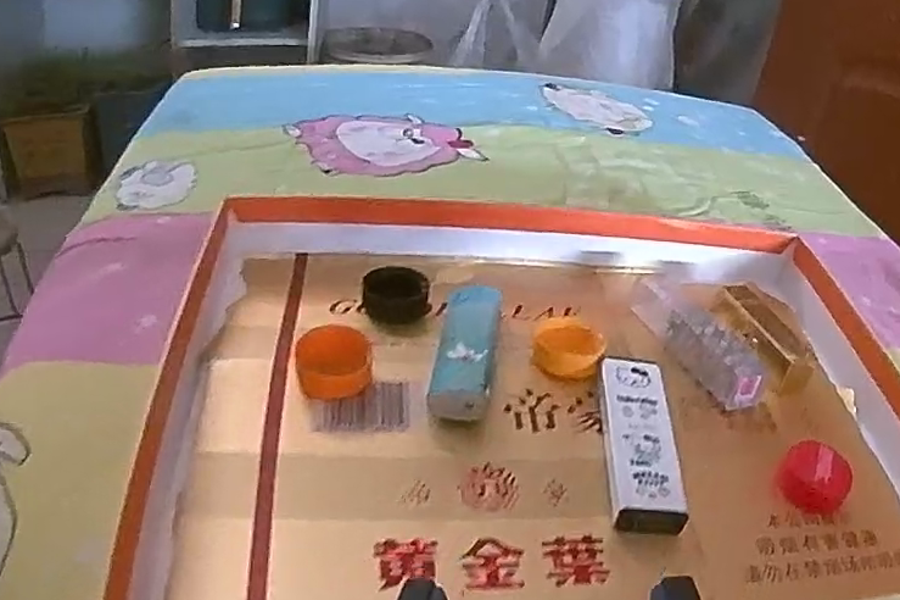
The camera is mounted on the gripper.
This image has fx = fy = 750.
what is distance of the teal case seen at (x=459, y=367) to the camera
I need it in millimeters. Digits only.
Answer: 279
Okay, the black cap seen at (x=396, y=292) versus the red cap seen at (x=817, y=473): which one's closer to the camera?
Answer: red cap
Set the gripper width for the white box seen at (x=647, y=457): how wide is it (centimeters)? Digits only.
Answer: 2.8
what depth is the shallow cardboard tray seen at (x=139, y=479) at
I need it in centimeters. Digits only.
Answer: 20.3
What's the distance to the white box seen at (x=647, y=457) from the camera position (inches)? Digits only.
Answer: 10.5
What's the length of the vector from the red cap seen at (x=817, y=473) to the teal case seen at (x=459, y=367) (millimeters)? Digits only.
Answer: 144
